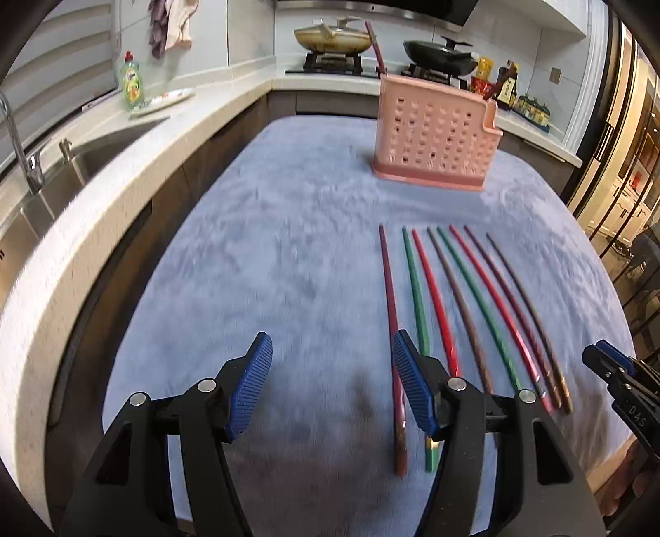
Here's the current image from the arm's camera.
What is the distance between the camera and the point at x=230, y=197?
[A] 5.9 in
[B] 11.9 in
B
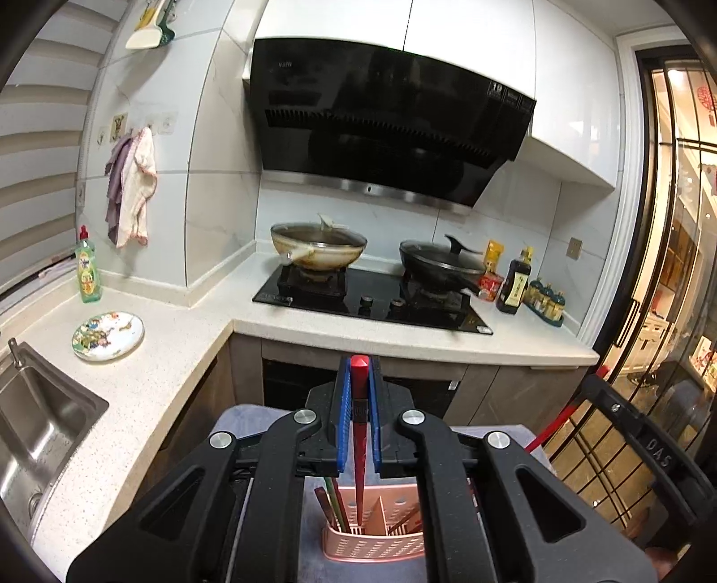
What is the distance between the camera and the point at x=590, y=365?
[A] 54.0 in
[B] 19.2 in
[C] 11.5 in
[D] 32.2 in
D
